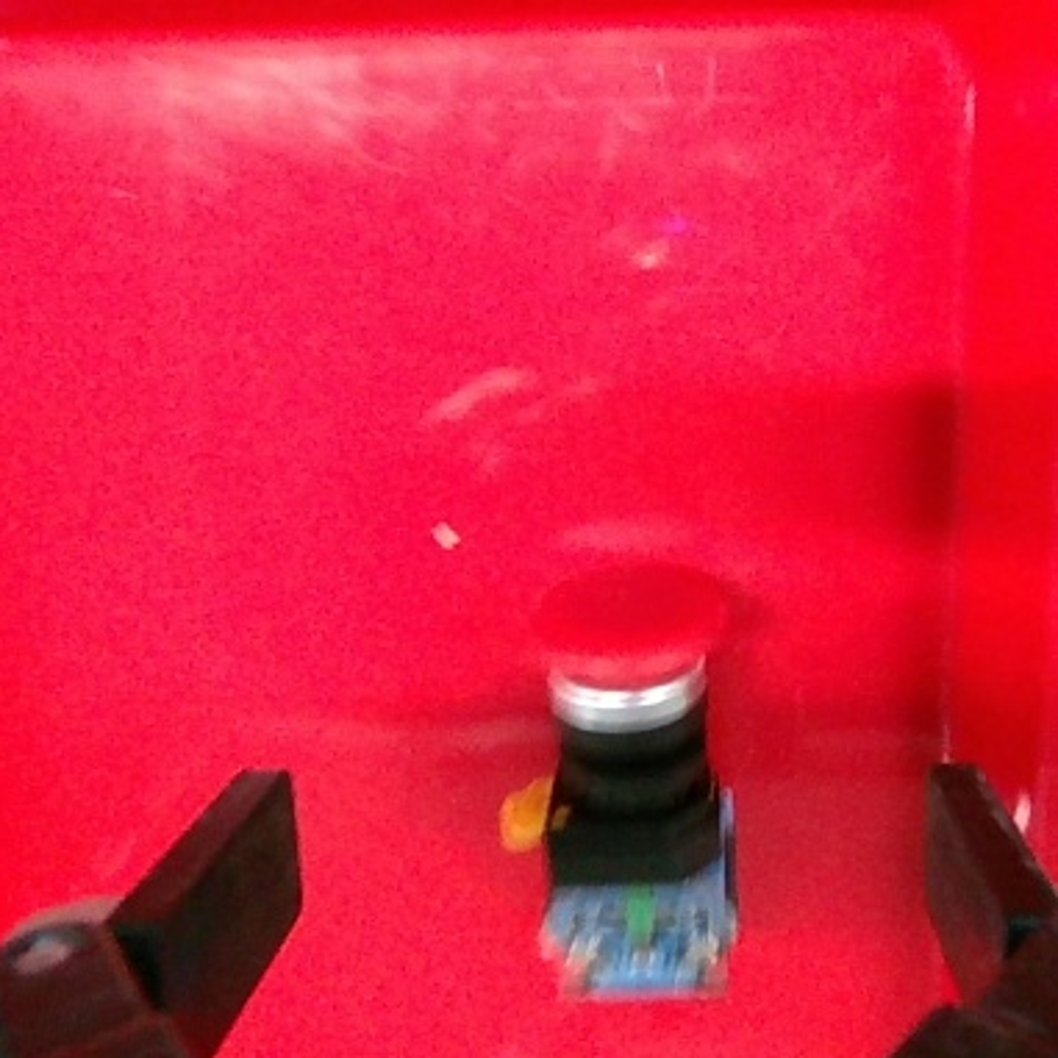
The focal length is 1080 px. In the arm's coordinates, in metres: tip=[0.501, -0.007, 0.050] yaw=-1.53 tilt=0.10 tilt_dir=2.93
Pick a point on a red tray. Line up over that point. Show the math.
Red tray: at (326, 245)
Going straight down, the gripper lands at: (630, 746)
Offset right in the picture ≈ -0.055 m
Offset up in the picture ≈ 0.090 m
Picture right, in the arm's axes = (cos(yaw), sin(yaw)) = (cos(-1.53), sin(-1.53)) = (0.041, -0.999)
Picture up, in the arm's axes = (-sin(yaw), cos(yaw)) = (0.999, 0.041)
Move = offset right × picture right + offset up × picture up = -0.055 × (0.041, -0.999) + 0.090 × (0.999, 0.041) = (0.088, 0.059) m
Goal = tip + move = (0.501, -0.007) + (0.088, 0.059) = (0.589, 0.052) m
Distance to move = √(0.088² + 0.059²) = 0.106 m
Lined up already (within 0.02 m)? 0.106 ≥ 0.02, so no
